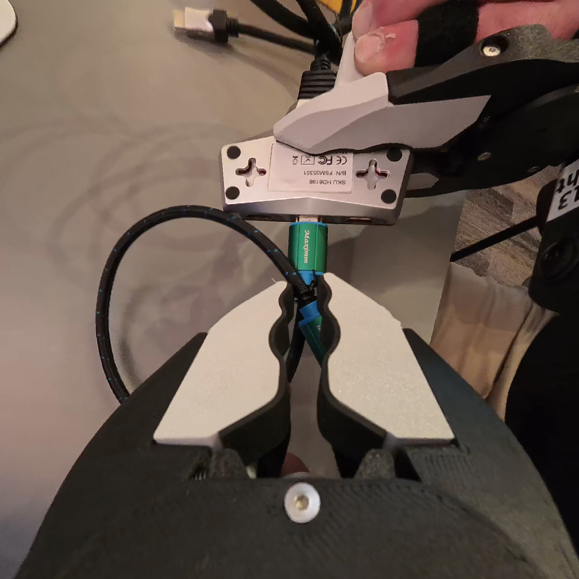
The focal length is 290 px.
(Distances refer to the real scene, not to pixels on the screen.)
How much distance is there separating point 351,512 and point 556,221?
17.1cm

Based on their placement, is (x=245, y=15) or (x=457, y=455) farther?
(x=245, y=15)

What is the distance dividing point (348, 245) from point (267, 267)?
7.9 cm

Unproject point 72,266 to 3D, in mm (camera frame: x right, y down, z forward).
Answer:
(-147, -15, 209)

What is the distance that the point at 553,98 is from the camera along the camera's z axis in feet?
0.357

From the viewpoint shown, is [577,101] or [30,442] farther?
[30,442]

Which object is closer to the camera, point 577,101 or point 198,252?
point 577,101

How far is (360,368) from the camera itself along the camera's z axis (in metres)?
0.077

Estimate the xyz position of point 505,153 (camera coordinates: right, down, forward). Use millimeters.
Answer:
(108, -68, 142)

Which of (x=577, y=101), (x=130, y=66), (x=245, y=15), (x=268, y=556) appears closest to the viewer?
(x=268, y=556)

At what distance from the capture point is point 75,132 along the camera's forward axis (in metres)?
0.234

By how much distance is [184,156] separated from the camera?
25.0cm

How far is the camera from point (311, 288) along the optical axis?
13.6 centimetres

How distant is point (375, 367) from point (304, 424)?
0.524 feet

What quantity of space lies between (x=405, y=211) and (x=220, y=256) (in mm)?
189

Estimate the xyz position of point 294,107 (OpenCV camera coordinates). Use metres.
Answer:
(0.004, -0.097, 0.160)

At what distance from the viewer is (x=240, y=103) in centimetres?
27.7

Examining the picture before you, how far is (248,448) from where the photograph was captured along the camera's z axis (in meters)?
0.068

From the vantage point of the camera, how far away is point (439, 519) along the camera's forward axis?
0.144 feet

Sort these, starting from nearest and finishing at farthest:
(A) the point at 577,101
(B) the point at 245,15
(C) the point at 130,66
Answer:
1. (A) the point at 577,101
2. (C) the point at 130,66
3. (B) the point at 245,15

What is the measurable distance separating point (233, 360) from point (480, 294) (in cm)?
34.0

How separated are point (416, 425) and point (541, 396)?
265mm

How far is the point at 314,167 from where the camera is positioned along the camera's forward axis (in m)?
0.144
